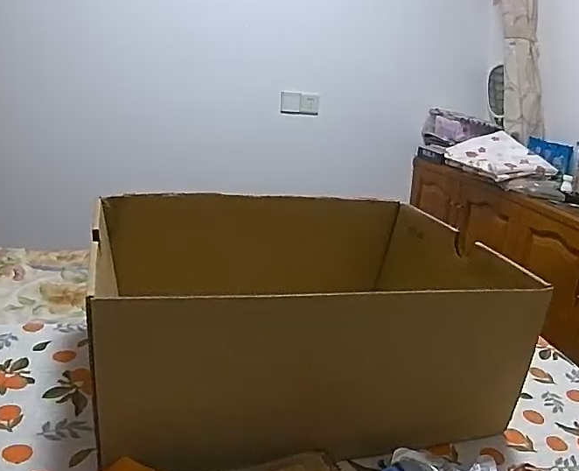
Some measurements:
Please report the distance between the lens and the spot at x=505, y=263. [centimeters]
40.1cm
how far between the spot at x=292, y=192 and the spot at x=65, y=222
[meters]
0.995m
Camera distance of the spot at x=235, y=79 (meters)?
2.183m
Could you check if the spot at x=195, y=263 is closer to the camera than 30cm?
no
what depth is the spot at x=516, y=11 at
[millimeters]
2066mm
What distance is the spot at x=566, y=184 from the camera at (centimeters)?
183.4cm
